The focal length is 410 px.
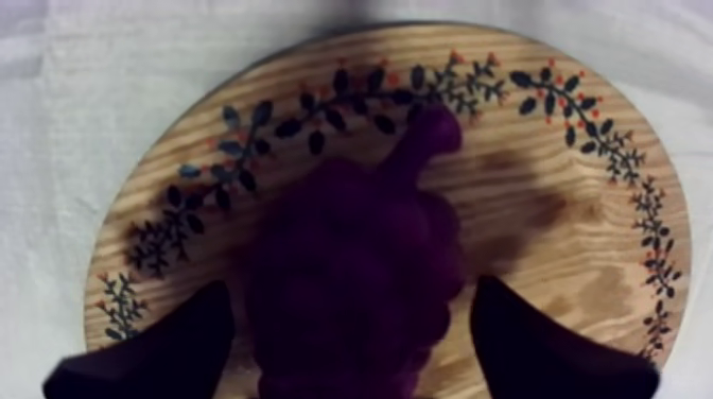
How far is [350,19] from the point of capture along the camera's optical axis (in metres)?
0.123

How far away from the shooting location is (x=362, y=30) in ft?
0.399

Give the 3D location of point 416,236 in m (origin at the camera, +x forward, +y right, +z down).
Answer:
(0.104, 0.012, 0.009)

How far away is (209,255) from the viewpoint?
13.7cm

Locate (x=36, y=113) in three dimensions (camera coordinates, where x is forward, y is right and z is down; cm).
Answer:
(11.5, -12.4, -3.3)

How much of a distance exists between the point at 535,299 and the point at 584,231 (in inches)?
1.43

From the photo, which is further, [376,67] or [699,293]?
[699,293]

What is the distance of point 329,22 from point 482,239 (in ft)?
0.315

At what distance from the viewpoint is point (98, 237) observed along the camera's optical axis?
0.416 ft

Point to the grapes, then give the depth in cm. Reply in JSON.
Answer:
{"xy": [361, 223], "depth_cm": 10.3}

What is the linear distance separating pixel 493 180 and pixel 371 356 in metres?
0.077

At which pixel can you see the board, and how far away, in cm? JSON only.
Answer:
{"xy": [529, 191], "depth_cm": 14.7}

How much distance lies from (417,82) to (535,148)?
50mm

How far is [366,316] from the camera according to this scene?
100 millimetres

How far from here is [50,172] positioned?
12.3 centimetres

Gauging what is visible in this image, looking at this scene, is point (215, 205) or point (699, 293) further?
point (699, 293)

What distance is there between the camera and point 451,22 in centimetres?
12.5

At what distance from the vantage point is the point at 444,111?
110 millimetres

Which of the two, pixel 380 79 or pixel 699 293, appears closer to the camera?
pixel 380 79
